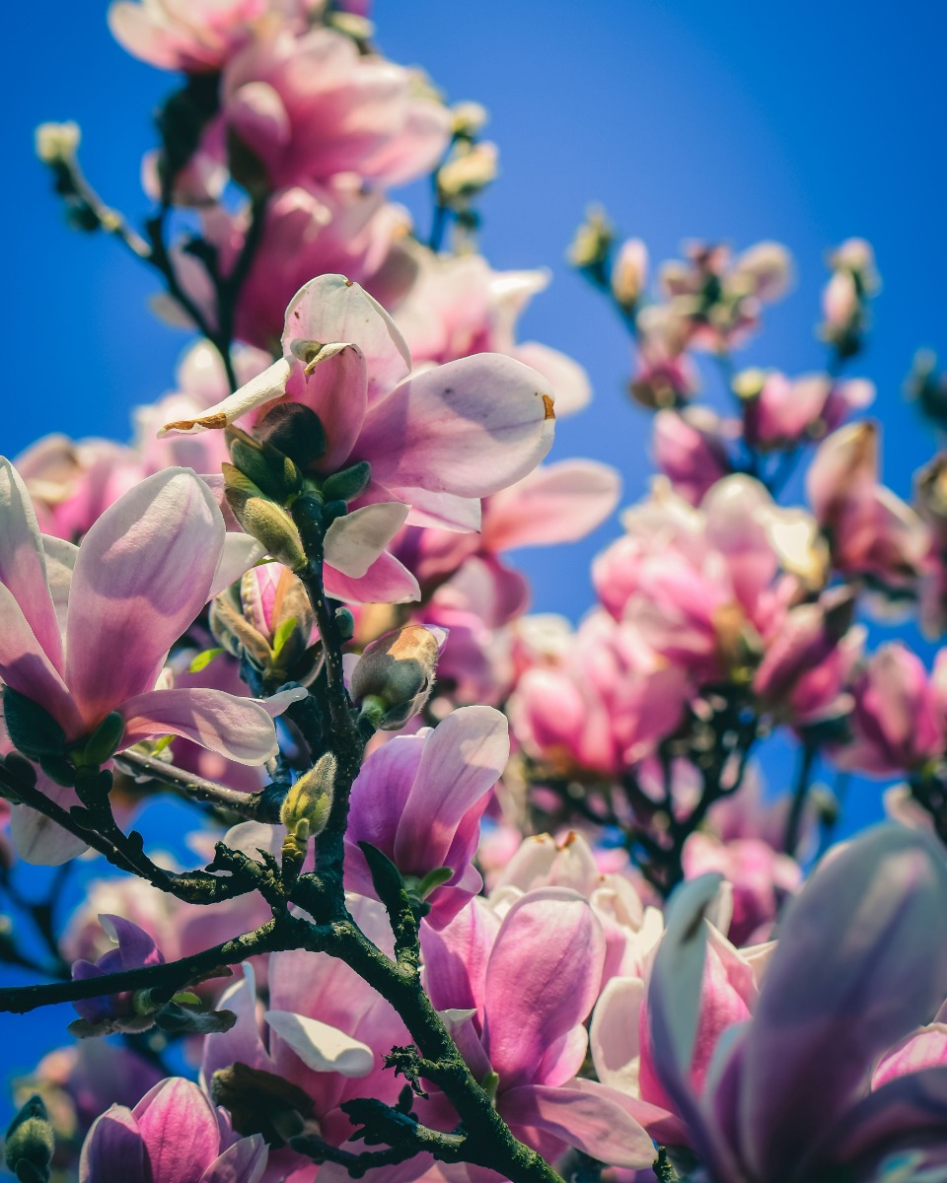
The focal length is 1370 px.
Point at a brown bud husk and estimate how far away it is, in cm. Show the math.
Location: (397, 674)
Endpoints: (378, 724), (420, 625)
Apparent size = √((420 - 378)² + (724 - 625)²) = 108 px
Physical size ≈ 3.2 cm
Depth = focal length × physical size / apparent size = 1370 × 3.2 / 108 = 40.6 cm
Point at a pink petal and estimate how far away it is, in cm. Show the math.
Location: (140, 587)
Endpoints: (85, 722), (189, 471)
Apparent size = √((189 - 85)² + (722 - 471)²) = 272 px
Physical size ≈ 7.3 cm
Depth = focal length × physical size / apparent size = 1370 × 7.3 / 272 = 36.8 cm
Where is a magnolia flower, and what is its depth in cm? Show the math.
Location: (392, 428)
Endpoints: (285, 343), (484, 496)
Apparent size = √((484 - 285)² + (496 - 343)²) = 251 px
Physical size ≈ 7.4 cm
Depth = focal length × physical size / apparent size = 1370 × 7.4 / 251 = 40.4 cm
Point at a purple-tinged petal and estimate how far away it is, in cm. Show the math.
Location: (683, 1008)
Endpoints: (681, 885), (721, 1176)
Apparent size = √((721 - 681)² + (1176 - 885)²) = 294 px
Physical size ≈ 7.1 cm
Depth = focal length × physical size / apparent size = 1370 × 7.1 / 294 = 33.1 cm
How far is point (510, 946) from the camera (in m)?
0.420
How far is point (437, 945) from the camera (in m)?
0.428
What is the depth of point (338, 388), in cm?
39.5
